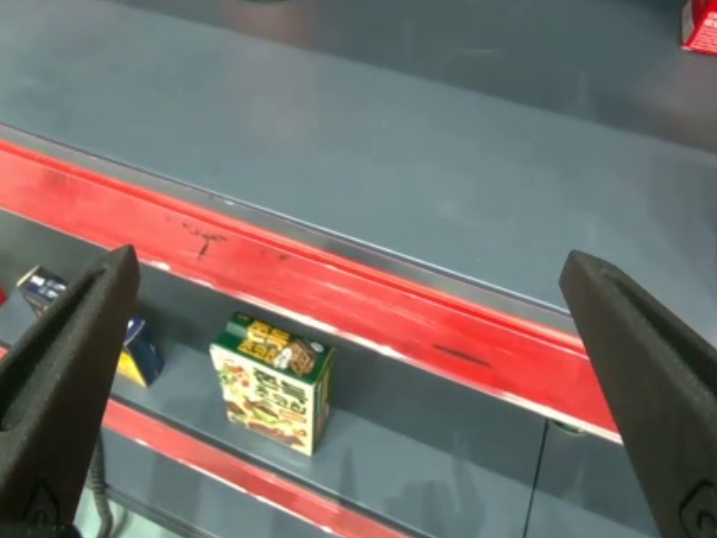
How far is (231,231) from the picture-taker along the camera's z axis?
0.266 m

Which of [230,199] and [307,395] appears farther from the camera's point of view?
[307,395]

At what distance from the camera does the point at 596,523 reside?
1.976 feet

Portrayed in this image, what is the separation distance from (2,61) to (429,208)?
0.272m

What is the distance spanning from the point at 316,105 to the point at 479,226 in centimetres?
12.2

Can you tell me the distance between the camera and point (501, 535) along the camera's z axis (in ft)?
1.913

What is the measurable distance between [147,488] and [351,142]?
91.6cm

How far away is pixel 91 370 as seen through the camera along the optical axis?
9.2cm

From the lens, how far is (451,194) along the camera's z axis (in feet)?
0.929

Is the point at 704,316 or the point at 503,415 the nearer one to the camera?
the point at 704,316

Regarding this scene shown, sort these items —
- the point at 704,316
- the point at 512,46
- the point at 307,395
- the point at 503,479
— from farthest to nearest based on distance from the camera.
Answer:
the point at 503,479 → the point at 307,395 → the point at 512,46 → the point at 704,316

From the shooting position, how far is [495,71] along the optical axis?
0.351 meters

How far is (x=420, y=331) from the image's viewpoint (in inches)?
10.15

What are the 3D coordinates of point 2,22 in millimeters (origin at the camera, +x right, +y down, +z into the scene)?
(-233, -162, 348)

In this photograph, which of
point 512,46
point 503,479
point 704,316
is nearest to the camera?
point 704,316

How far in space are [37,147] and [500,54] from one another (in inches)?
11.09

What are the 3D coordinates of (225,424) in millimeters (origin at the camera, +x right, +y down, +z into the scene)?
(-156, 181, 632)

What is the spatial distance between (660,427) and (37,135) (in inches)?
12.16

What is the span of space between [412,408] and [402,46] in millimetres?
431

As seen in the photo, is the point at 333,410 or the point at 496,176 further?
the point at 333,410

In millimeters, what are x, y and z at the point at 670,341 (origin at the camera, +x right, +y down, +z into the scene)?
(54, 13, 100)

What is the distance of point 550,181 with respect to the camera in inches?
11.57

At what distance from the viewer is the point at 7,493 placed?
64 mm
